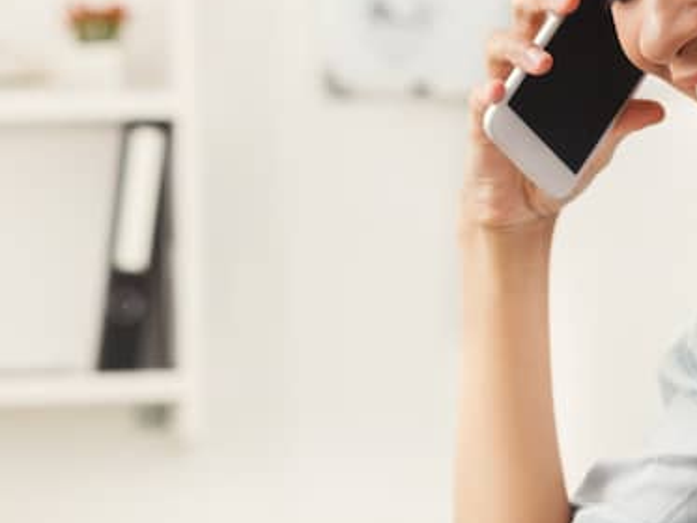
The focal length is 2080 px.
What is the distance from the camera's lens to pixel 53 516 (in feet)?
8.94

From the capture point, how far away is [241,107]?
2.77m

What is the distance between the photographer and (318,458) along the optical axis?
9.03ft

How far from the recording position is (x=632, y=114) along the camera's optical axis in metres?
1.34

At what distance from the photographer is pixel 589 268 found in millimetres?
2756

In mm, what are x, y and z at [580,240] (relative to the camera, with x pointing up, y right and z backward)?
(29, 308, -2760)

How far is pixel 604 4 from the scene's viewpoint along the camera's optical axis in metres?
1.29

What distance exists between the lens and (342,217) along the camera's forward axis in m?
2.77

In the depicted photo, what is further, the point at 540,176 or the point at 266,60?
the point at 266,60

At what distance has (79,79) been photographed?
263 centimetres

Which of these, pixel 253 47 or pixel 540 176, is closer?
pixel 540 176

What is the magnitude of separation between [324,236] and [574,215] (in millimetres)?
334

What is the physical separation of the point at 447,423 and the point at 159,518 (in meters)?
0.40

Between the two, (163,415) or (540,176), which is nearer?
(540,176)

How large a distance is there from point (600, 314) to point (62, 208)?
72 centimetres

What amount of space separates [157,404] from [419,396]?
0.35m

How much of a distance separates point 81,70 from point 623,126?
1395 mm

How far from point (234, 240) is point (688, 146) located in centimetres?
61

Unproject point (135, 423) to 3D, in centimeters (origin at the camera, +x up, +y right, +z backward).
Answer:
(-21, -28, -274)

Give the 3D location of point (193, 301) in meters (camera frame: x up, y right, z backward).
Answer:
(-0.05, -0.19, -2.57)

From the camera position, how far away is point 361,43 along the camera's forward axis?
2769mm
